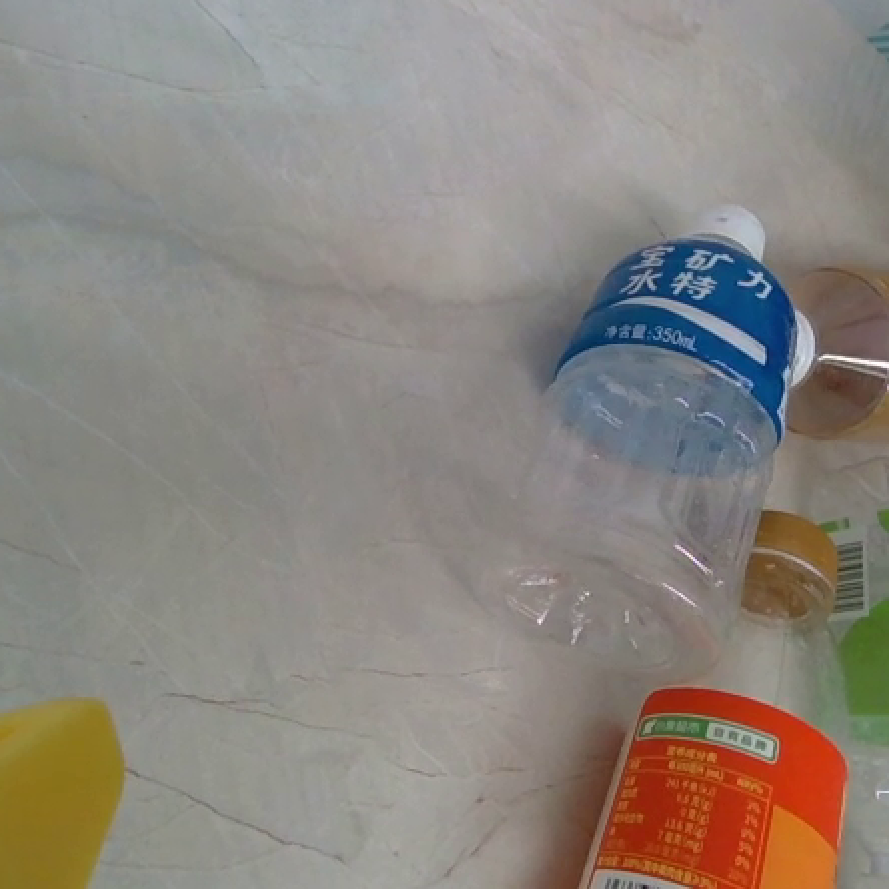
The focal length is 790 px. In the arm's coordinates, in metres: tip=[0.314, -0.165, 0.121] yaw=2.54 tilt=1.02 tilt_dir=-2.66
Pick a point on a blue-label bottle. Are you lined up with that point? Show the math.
Blue-label bottle: pixel (667, 441)
Going straight down, the gripper lands at: (222, 754)
Gap right in the image ≈ 0.086 m
Gap up in the image ≈ 0.075 m
Image right, in the arm's axes = (cos(yaw), sin(yaw)) = (cos(2.54), sin(2.54)) = (-0.824, 0.566)
Image up, in the arm's axes = (-sin(yaw), cos(yaw)) = (-0.566, -0.824)
Move = gap right * image right + gap up * image up = 0.086 * (-0.824, 0.566) + 0.075 * (-0.566, -0.824) = (-0.113, -0.013) m
Target = tip + move = (0.314, -0.165) + (-0.113, -0.013) = (0.201, -0.178) m
Distance to move = sqrt((-0.113)^2 + (-0.013)^2) = 0.114 m
Lined up (within 0.02 m)? 0.114 >= 0.02, so no
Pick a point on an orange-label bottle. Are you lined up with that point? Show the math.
Orange-label bottle: pixel (713, 825)
Going straight down, the gripper lands at: (222, 754)
Gap right in the image ≈ 0.096 m
Gap up in the image ≈ -0.016 m
Image right, in the arm's axes = (cos(yaw), sin(yaw)) = (cos(2.54), sin(2.54)) = (-0.824, 0.566)
Image up, in the arm's axes = (-sin(yaw), cos(yaw)) = (-0.566, -0.824)
Move = gap right * image right + gap up * image up = 0.096 * (-0.824, 0.566) + (-0.016) * (-0.566, -0.824) = (-0.070, 0.068) m
Target = tip + move = (0.314, -0.165) + (-0.070, 0.068) = (0.244, -0.097) m
Distance to move = sqrt((-0.070)^2 + 0.068^2) = 0.098 m
Lined up (within 0.02 m)? 0.098 >= 0.02, so no
